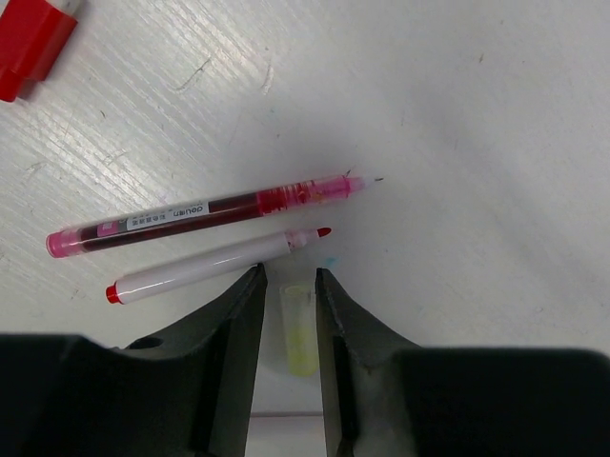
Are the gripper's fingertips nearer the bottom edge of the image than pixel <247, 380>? no
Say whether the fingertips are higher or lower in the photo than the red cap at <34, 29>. lower
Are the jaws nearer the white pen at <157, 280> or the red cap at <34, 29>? white pen
